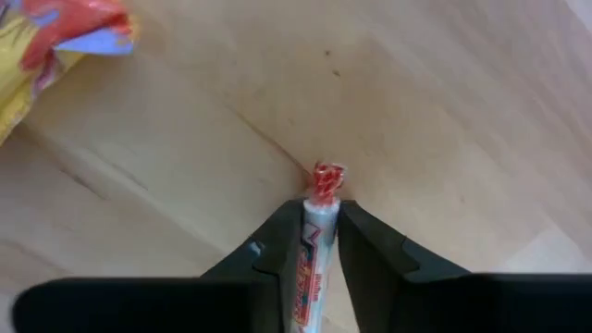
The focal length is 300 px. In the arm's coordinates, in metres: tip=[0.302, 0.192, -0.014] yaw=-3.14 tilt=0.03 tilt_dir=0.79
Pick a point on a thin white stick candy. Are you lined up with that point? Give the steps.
Thin white stick candy: at (311, 249)
Going straight down, the gripper lands at: (322, 216)
Offset right in the picture ≈ -0.005 m
Offset up in the picture ≈ 0.000 m
Picture right, in the arm's axes = (cos(yaw), sin(yaw)) = (cos(-3.14), sin(-3.14)) = (-1.000, -0.002)
Picture up, in the arm's axes = (-sin(yaw), cos(yaw)) = (0.002, -1.000)
Move = offset right · picture right + offset up · picture up = -0.005 · (-1.000, -0.002) + 0.000 · (0.002, -1.000) = (0.005, 0.000) m
Goal = tip + move = (0.302, 0.192) + (0.005, 0.000) = (0.307, 0.192) m
Distance to move = √(0.005² + 0.000²) = 0.005 m
Lined up (within 0.02 m)? 0.005 < 0.02, so yes
